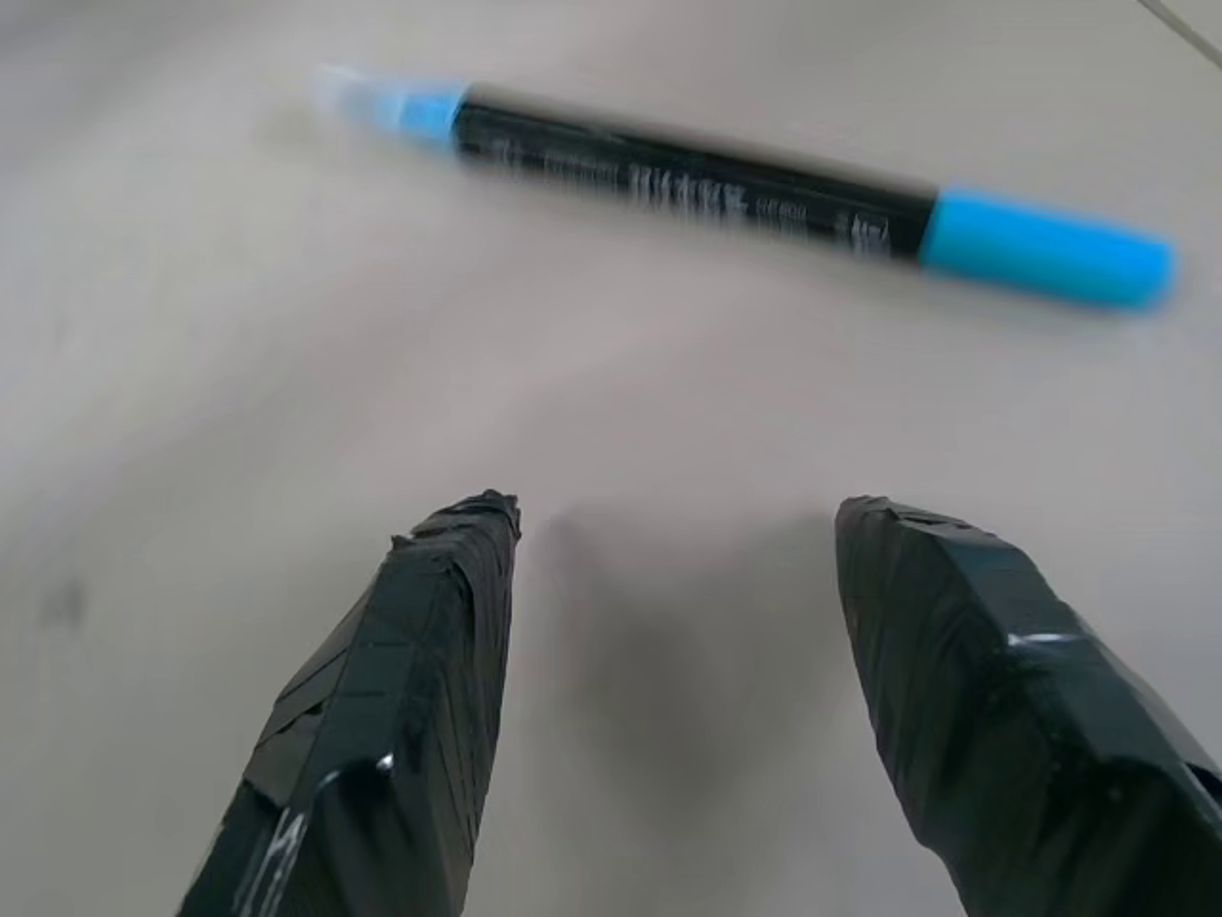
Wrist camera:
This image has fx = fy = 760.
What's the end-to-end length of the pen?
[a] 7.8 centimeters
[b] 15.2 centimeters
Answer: [b]
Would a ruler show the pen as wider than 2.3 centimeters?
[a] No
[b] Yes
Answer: [a]
